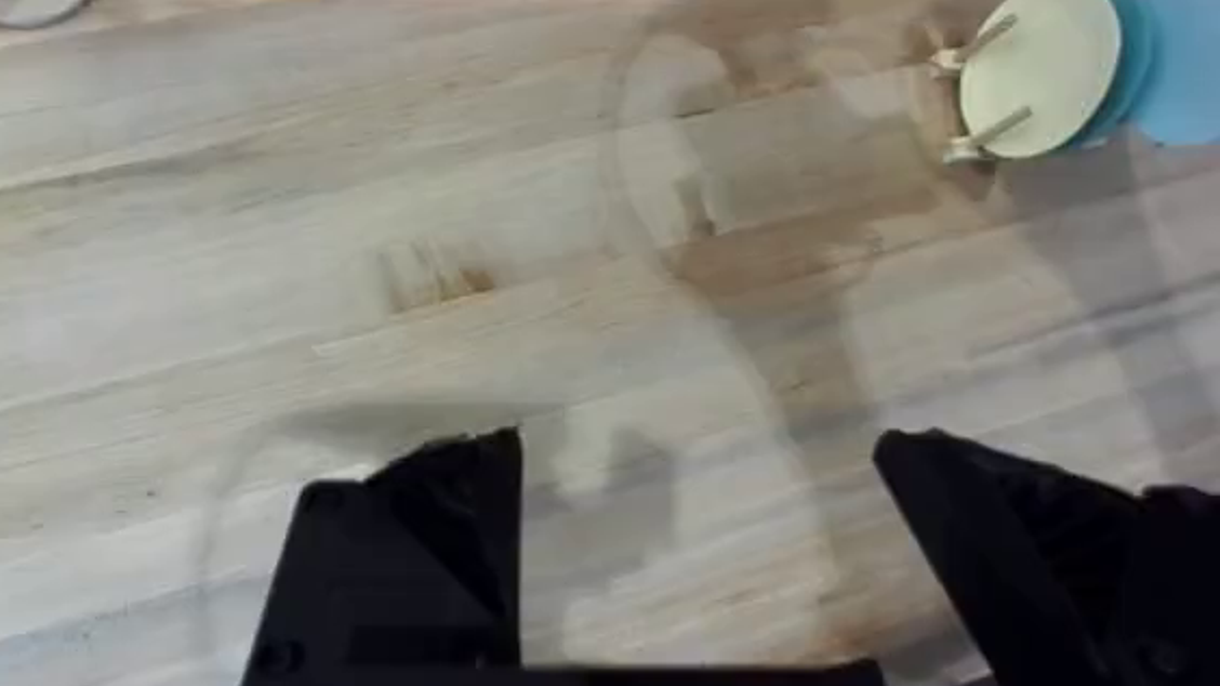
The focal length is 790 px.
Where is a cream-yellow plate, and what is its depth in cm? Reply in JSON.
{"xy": [1043, 68], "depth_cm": 53.2}
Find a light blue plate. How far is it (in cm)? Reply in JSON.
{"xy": [1173, 113], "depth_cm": 50.8}
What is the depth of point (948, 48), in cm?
60.6
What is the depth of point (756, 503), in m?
0.56
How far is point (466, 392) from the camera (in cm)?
53.4
